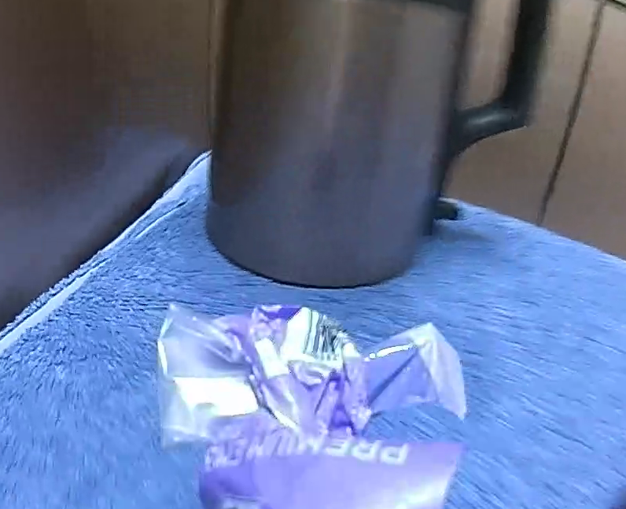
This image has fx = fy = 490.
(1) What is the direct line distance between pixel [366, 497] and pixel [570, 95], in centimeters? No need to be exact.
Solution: 98 cm
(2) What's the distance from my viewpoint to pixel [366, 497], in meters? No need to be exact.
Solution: 0.07 m
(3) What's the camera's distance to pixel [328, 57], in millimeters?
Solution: 221 mm
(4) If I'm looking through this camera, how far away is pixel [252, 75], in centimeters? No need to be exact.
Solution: 23 cm
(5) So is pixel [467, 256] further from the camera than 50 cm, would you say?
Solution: No
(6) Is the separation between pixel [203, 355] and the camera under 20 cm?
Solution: Yes
